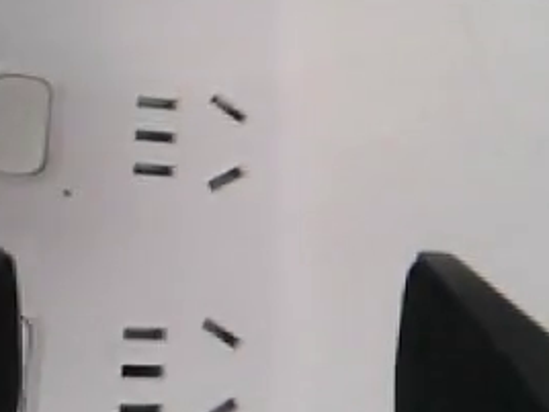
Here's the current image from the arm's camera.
The estimated depth of the spot at pixel (418, 363) from the camera is 114 millimeters.
The spot at pixel (64, 398) is at a depth of 173 millimeters.
The photo places the spot at pixel (160, 347) at a depth of 181 millimeters.
The distance between the lens and the spot at pixel (263, 165) is 193 millimeters.
